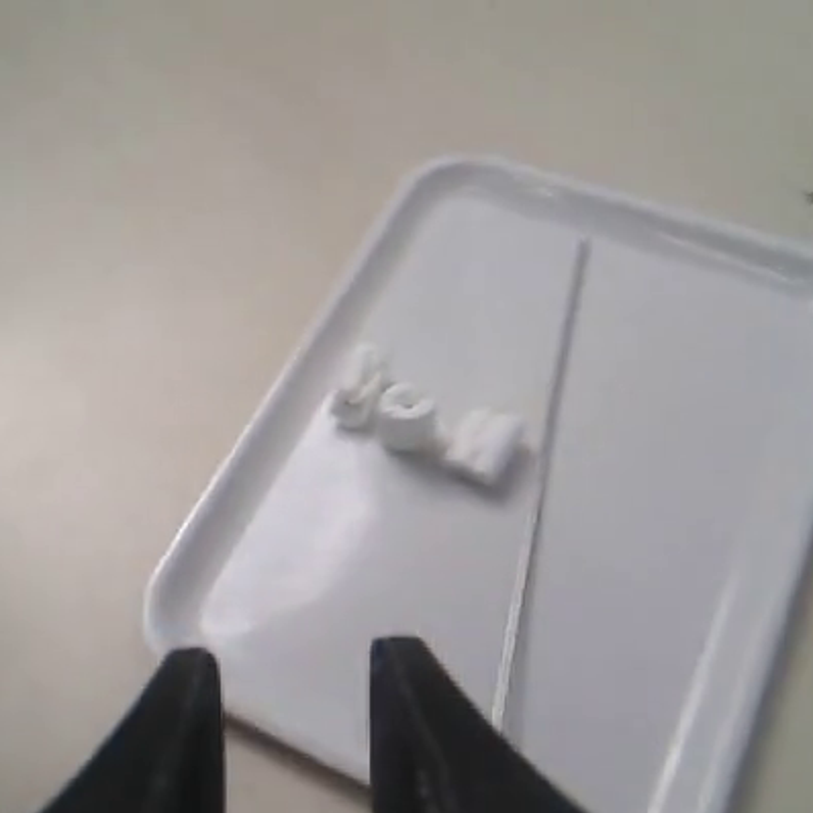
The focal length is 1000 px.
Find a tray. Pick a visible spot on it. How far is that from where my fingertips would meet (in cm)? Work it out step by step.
Where the fingertips would meet: at (298, 731), depth: about 12.0 cm
Tray: at (789, 438), depth: about 36.6 cm
Forward = object depth - fingertip depth = 36.6 - 12.0 = 24.6 cm
Right of the fingertips: about 18.0 cm
Down from the fingertips: about -3.8 cm
Straight-line distance = sqrt(forward^2 + right^2 + down^2) = sqrt(24.6^2 + 18.0^2 + (-3.8)^2) = 30.7 cm
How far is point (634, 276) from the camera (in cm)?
41.2
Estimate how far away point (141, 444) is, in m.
0.40
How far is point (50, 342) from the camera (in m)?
0.43
